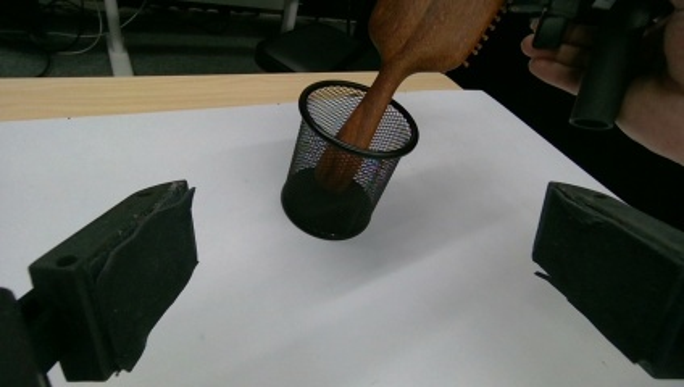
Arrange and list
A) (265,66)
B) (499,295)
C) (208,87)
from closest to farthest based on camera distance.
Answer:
(499,295) < (208,87) < (265,66)

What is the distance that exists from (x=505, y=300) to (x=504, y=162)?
8.79 inches

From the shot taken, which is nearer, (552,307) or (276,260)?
(276,260)

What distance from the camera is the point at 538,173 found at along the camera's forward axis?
1.543 feet

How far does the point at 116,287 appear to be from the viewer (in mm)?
62

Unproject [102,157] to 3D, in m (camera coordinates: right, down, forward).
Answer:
(-0.196, -0.030, 0.285)

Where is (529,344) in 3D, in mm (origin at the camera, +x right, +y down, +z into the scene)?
(150, 120, 278)

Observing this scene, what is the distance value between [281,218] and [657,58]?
0.276 metres

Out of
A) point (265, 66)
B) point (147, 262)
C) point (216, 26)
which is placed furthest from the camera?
point (216, 26)

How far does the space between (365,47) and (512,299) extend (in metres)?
0.706

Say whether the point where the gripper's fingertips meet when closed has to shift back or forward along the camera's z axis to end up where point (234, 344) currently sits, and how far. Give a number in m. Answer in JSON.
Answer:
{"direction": "forward", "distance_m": 0.103}

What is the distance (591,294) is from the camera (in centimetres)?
7.5

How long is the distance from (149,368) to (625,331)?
21.7 cm

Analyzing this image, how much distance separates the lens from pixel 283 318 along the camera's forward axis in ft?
0.771

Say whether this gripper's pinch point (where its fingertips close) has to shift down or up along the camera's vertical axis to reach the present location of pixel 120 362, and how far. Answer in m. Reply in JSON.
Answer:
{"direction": "down", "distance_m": 0.029}

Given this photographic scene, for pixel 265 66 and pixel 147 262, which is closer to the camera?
pixel 147 262

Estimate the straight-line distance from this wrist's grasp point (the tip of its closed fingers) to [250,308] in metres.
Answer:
0.159

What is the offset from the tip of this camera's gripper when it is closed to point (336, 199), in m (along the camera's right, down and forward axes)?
(-0.014, 0.002, 0.150)

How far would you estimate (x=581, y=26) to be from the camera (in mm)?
245

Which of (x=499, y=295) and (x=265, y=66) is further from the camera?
(x=265, y=66)

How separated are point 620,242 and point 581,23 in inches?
9.69

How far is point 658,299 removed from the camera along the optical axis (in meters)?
0.062

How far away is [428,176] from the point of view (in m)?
0.394

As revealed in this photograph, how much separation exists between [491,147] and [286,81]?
29.8cm

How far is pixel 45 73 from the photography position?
1.273 metres

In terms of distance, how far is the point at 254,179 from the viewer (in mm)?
315

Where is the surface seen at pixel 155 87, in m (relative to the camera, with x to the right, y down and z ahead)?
(-0.213, -0.121, 0.398)
